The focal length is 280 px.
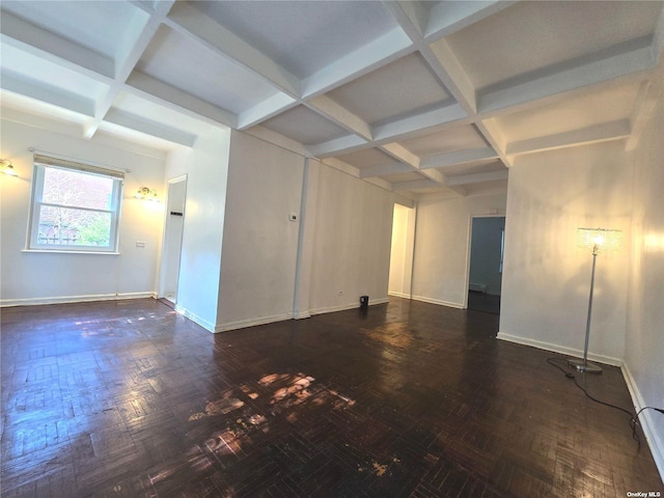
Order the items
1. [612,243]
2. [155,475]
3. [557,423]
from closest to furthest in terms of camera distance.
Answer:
1. [155,475]
2. [557,423]
3. [612,243]

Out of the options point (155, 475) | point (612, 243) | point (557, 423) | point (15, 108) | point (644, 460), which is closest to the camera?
point (155, 475)

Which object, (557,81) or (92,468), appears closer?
(92,468)

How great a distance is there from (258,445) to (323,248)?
150 inches

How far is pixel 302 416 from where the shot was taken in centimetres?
205

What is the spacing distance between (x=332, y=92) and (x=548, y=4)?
1.87 meters

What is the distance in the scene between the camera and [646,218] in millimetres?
2629

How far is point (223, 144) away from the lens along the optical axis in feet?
13.1

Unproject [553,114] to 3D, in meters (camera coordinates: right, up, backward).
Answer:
(2.52, 1.53, -3.13)

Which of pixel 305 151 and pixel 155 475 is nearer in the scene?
pixel 155 475

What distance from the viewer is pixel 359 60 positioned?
2357 millimetres

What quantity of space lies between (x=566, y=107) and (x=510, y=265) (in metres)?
2.26

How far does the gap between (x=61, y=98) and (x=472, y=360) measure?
6.30 meters

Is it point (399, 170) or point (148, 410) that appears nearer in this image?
point (148, 410)

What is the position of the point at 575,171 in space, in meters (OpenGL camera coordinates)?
(3.40, 1.08, -3.84)

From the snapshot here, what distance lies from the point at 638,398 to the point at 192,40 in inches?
198

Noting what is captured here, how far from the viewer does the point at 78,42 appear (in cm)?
254

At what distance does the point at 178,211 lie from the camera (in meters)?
5.87

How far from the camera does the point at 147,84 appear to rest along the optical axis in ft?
9.80

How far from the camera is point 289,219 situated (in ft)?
15.3

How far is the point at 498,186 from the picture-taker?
6.29 meters

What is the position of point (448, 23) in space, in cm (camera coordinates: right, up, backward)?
(78, 150, -183)

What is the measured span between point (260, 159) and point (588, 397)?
4755mm
